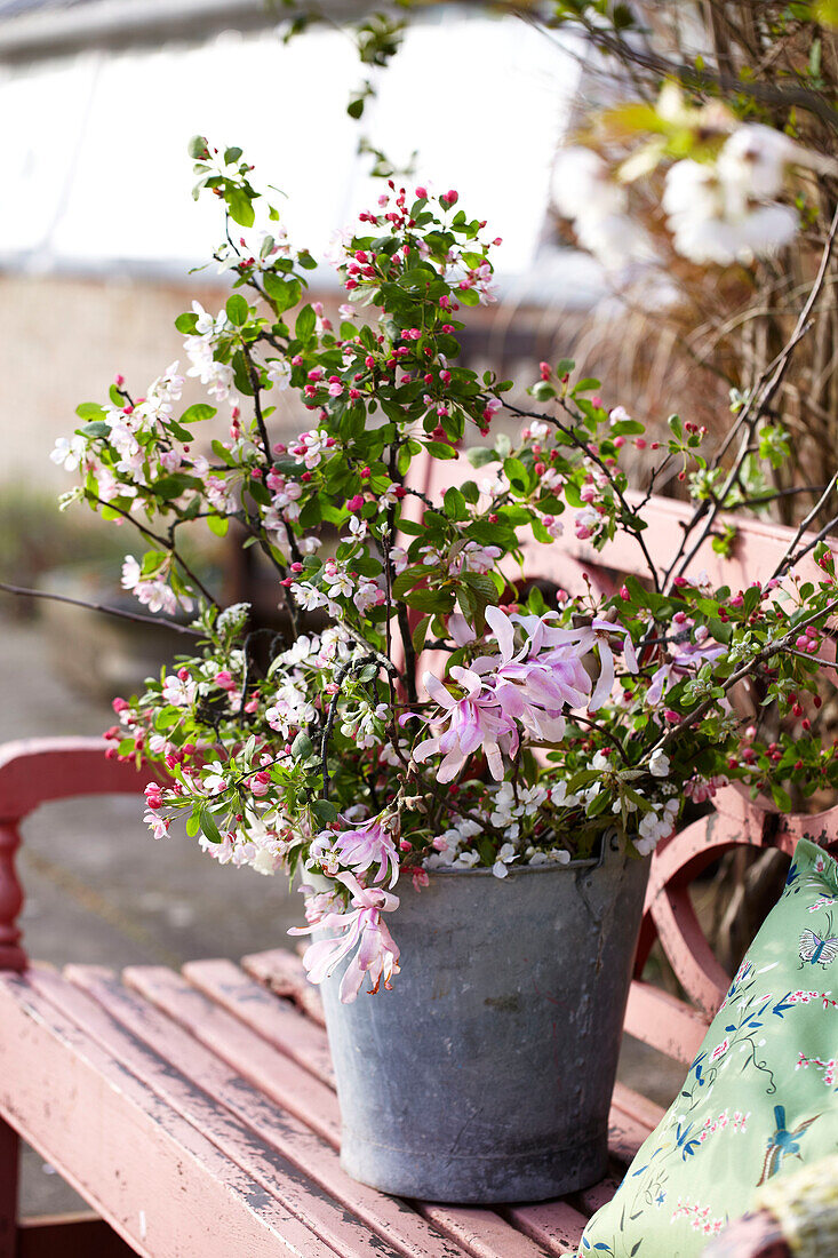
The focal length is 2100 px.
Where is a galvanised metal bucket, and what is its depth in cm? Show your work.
Position in the image: (491, 1034)
Edges: (402, 1195), (612, 833)
Apparent size = √((612 - 402)² + (1195 - 833)²) = 419 px
Physical size ≈ 34.0 cm
Distance = focal length · physical size / apparent size = 2100 · 34.0 / 419 = 170.4 cm
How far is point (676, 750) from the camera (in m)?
1.688
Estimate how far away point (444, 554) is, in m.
1.611
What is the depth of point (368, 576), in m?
1.625
